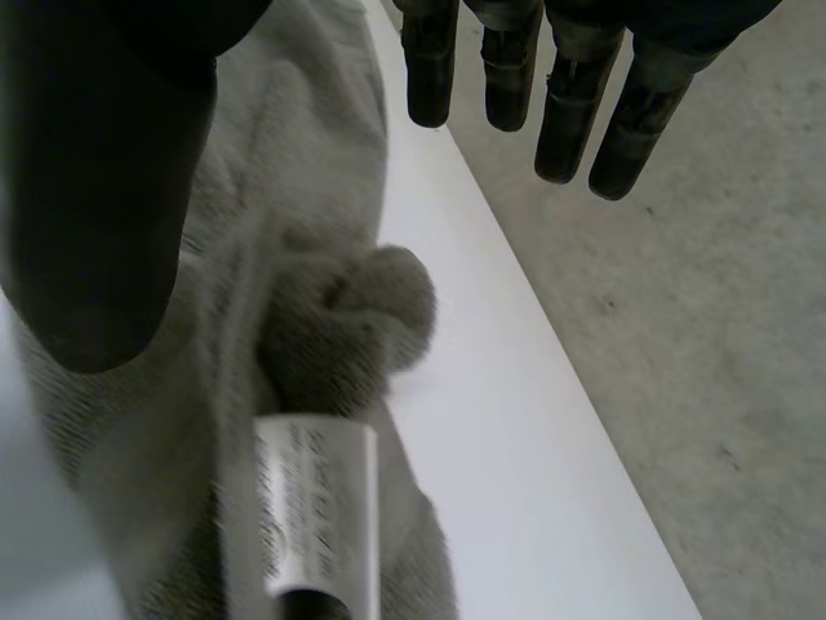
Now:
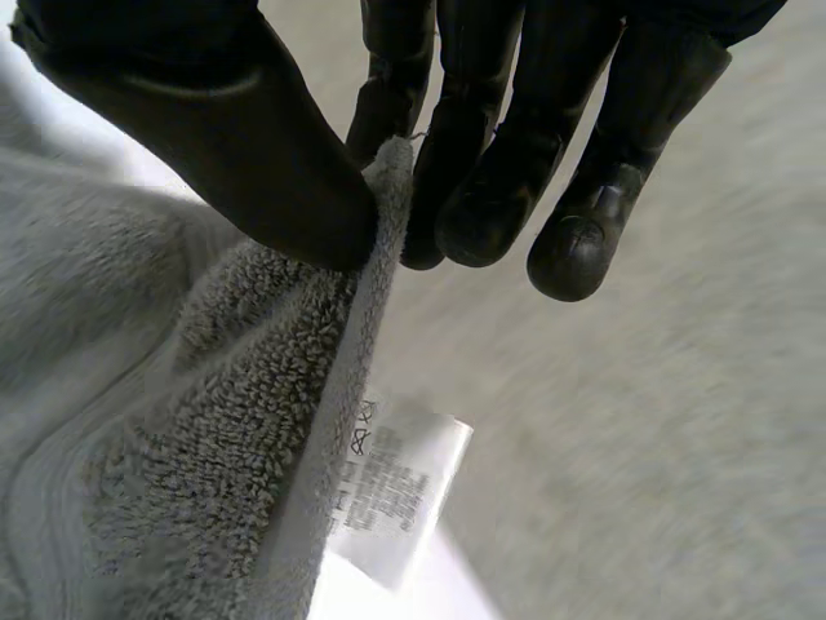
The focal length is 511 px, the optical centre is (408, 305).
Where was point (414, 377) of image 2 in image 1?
[604, 279]
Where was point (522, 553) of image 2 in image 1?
[702, 480]
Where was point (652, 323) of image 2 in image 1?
out of view
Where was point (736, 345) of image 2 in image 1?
out of view
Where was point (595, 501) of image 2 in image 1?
[809, 441]
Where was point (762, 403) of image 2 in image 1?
out of view
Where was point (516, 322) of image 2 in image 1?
[743, 228]
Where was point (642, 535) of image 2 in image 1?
out of view
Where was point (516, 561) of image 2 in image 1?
[694, 487]
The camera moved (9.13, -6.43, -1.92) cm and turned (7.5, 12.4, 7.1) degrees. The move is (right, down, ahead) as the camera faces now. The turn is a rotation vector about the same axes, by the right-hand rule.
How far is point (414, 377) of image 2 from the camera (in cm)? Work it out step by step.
Same point in image 1: (604, 279)
Lens distortion: small
Corrected for the turn = (604, 279) rotated by (-7.5, -12.4, -7.1) degrees = (485, 330)
Parallax in x = 485 - 414 = 71 px
Pixels from centre = 485 - 408 = 77 px
Depth = (focal length * move right - pixels from centre * move ahead) / parallax = (511 * 9.13 - 77 * (-1.92)) / 71 = (4665.43 - (-147.84)) / 71 = 4813.27 / 71 = 67.8 cm
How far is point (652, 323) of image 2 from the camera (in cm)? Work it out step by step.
Same point in image 1: out of view, so can't triangulate
Estimated depth ≈ 58.2 cm
